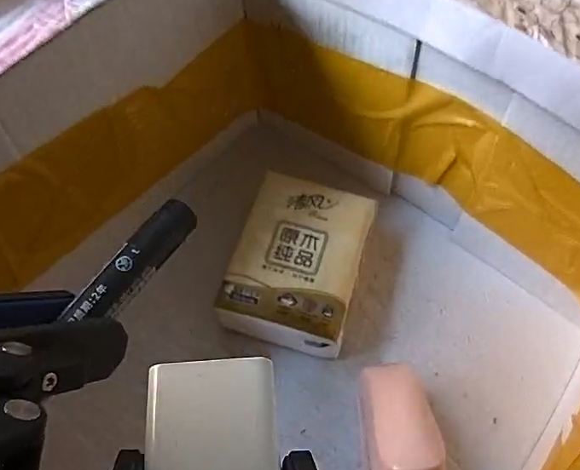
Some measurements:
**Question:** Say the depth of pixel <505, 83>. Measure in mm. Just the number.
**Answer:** 176

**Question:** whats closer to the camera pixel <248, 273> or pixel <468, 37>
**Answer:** pixel <468, 37>

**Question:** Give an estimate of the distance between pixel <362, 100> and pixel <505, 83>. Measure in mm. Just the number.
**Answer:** 75

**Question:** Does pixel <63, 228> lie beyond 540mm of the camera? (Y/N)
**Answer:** N

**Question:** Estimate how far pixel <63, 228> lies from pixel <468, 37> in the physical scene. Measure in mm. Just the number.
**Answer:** 182

